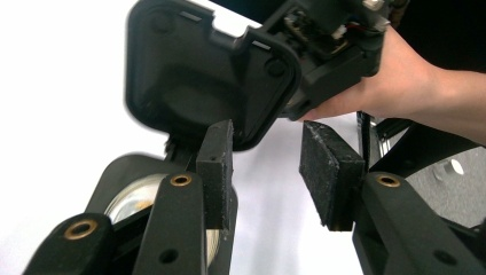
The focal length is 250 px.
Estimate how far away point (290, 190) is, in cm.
25.5
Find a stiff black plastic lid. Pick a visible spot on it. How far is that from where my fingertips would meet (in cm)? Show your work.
Where the fingertips would meet: at (265, 142), depth ≈ 11.2 cm
Stiff black plastic lid: at (208, 77), depth ≈ 10.8 cm
Forward = object depth − fingertip depth = 10.8 − 11.2 = -0.4 cm
Right of the fingertips ≈ -2.5 cm
Down from the fingertips ≈ -2.8 cm
Total distance = √(forward² + right² + down²) = √((-0.4)² + (-2.5)² + (-2.8)²) = 3.8 cm
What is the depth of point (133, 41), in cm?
10.0
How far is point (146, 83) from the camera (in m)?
0.114
